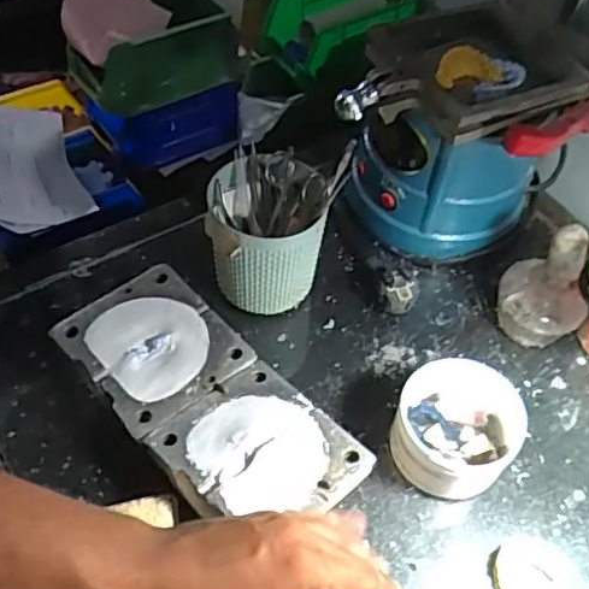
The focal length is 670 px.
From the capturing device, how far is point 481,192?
610mm

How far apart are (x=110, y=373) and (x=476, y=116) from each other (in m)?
0.35

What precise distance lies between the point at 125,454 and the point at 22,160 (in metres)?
0.36

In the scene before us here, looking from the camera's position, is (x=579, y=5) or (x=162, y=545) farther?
(x=579, y=5)

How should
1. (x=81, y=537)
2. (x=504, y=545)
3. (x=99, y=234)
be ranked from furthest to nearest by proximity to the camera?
(x=99, y=234)
(x=504, y=545)
(x=81, y=537)

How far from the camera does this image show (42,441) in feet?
1.72

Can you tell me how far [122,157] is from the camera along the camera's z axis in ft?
2.67

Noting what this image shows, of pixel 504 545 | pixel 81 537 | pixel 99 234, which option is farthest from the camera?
pixel 99 234

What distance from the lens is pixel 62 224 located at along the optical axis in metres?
0.68

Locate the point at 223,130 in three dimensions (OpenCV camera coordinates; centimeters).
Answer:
(-9.0, -20.6, 86.7)

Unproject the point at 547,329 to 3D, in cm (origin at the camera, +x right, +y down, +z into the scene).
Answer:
(21.6, 3.0, 57.2)

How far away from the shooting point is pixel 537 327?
57.5cm

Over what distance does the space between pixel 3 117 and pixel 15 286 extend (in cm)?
19.9

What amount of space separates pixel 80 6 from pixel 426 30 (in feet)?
1.26

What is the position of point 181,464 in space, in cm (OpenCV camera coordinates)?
(-8.0, 12.1, 47.0)

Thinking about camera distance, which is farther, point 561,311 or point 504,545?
point 561,311

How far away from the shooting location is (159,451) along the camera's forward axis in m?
0.48

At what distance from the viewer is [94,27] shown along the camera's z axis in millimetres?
780

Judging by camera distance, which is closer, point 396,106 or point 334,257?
point 396,106

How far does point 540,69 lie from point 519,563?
0.41 m

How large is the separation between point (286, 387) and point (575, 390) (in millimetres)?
260

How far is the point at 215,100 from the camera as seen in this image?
0.84 m

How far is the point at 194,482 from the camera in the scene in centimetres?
46.2
